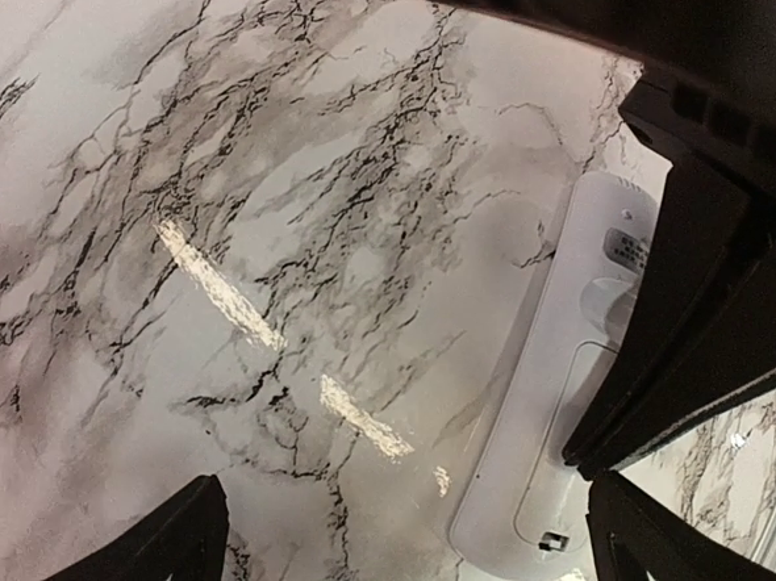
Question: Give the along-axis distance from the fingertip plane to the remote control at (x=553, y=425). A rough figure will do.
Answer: 1 inch

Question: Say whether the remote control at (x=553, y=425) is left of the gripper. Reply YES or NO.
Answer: NO

